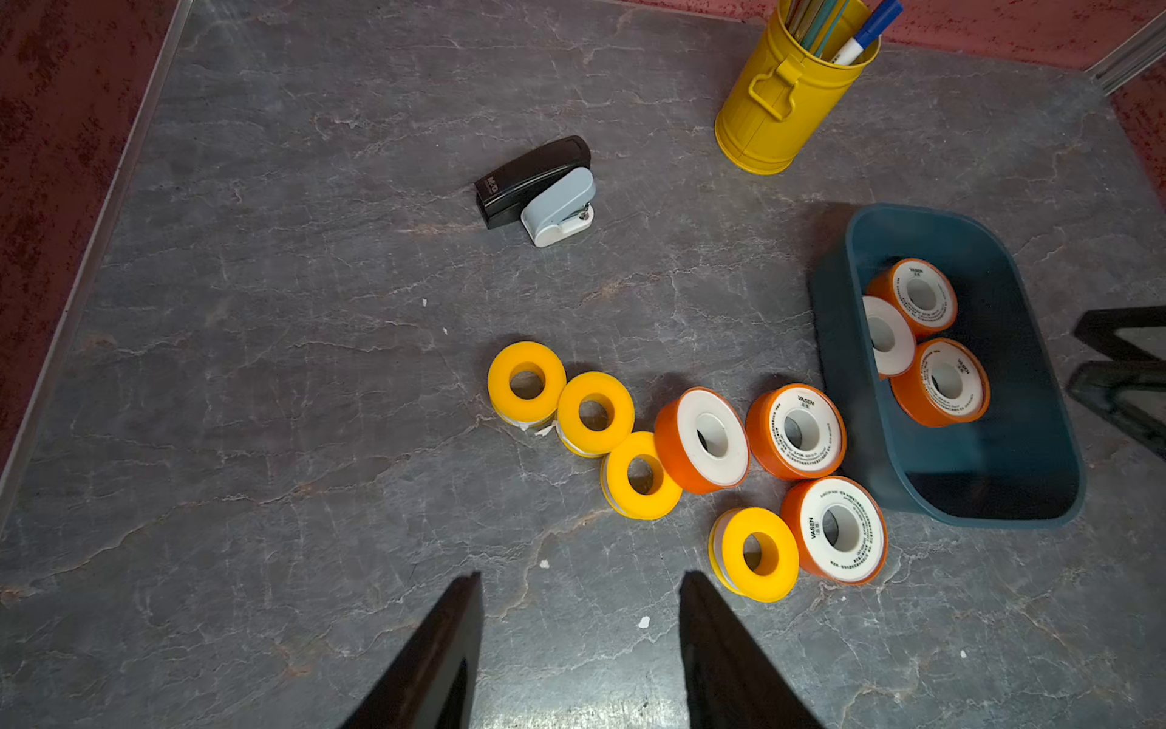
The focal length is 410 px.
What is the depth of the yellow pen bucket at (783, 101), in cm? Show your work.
Actual span ≈ 8.4 cm
Edges: (744, 67), (828, 113)
Apparent span = sqrt((828 - 744)^2 + (113 - 67)^2) = 96 px
Depth = focal length * actual span / apparent span = 410 * 8.4 / 96 = 35.9 cm
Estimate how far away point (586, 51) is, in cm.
44.5
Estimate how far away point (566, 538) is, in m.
0.297
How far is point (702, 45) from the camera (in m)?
0.475
